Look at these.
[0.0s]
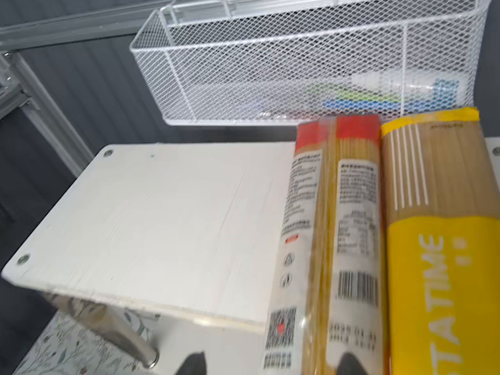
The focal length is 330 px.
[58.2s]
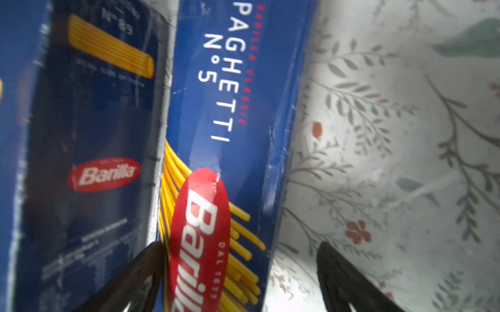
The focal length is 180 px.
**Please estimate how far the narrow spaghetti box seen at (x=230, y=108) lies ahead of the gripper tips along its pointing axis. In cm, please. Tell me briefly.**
Roughly 1.7 centimeters.

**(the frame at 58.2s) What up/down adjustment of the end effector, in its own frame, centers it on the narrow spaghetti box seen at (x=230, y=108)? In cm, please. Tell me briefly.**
Move 6.9 centimeters up.

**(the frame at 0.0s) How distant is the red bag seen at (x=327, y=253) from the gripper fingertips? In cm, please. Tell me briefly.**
15.1 centimeters, roughly.

